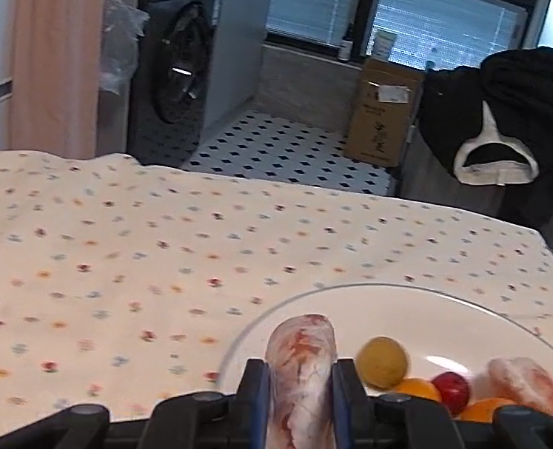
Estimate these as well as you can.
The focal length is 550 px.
Prompt: Is point (456, 154) further away from the camera than point (107, 150)?
Response: nope

Prompt: How much farther off is point (100, 82) than point (494, 353)?
Response: 1.108 metres

Prompt: Which is closest to the camera between point (448, 232) and point (393, 55)?
Response: point (448, 232)

Prompt: How far from the camera would you say point (251, 414) is?
Response: 0.106 metres

Prompt: Give me the direct distance from point (448, 232) to point (393, 55).
Response: 2.401 metres

